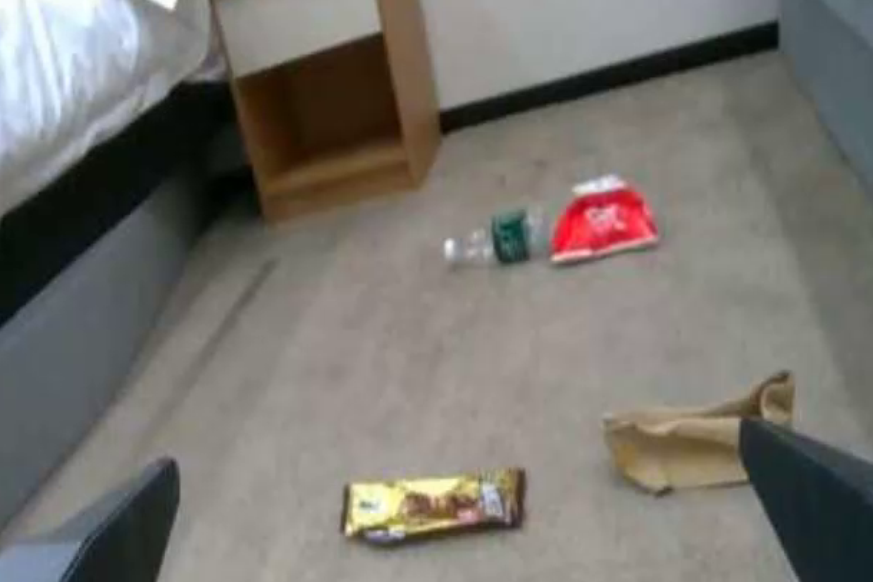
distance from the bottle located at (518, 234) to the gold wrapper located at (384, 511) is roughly 524 millimetres
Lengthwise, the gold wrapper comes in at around 203 millimetres.
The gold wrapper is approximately 59 millimetres in width.
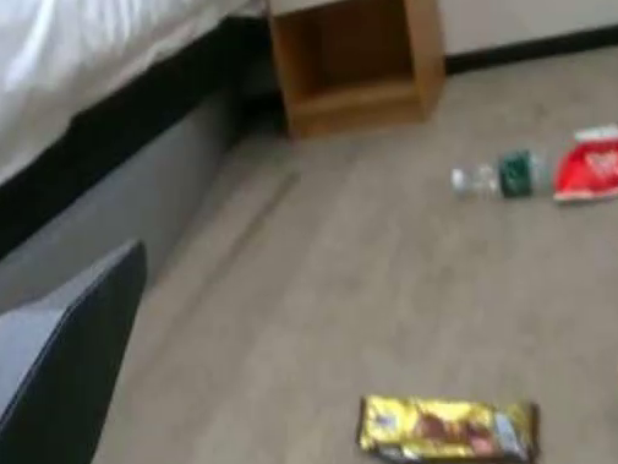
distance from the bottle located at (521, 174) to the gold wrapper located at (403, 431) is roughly 524 millimetres
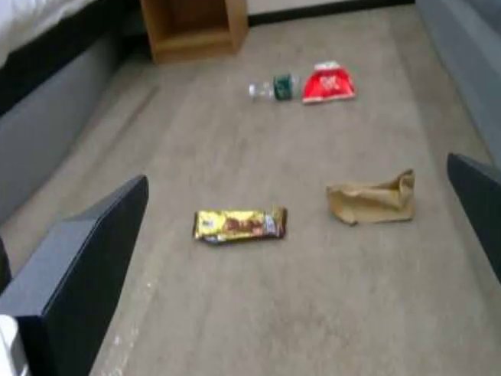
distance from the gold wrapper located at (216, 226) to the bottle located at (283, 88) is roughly 519 millimetres
